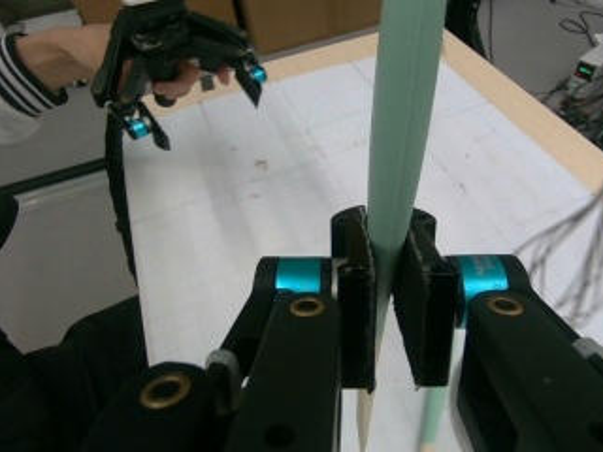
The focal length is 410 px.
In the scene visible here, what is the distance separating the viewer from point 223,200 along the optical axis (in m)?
0.50

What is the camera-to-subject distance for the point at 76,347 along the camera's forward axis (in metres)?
0.54

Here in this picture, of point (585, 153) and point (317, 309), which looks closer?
point (317, 309)

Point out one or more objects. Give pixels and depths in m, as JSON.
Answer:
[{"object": "mint-green handle", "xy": [404, 123], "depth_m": 0.072}]

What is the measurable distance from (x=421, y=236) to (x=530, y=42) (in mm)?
2187

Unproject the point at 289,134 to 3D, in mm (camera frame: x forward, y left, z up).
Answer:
(568, 16, 126)

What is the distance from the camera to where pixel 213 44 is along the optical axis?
379 millimetres

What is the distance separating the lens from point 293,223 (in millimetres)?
470

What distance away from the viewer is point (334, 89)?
2.047 ft

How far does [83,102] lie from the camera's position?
1.85 m

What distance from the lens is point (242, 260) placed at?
1.460 feet

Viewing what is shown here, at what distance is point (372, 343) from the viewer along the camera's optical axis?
8.1 centimetres

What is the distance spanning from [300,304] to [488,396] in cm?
3.5

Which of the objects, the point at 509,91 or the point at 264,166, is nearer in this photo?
the point at 264,166

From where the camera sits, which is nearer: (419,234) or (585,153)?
(419,234)

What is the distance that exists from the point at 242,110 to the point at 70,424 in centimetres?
44.9

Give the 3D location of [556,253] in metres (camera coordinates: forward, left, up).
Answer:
(0.400, -0.264, -0.028)

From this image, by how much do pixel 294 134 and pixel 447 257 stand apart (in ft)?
1.64
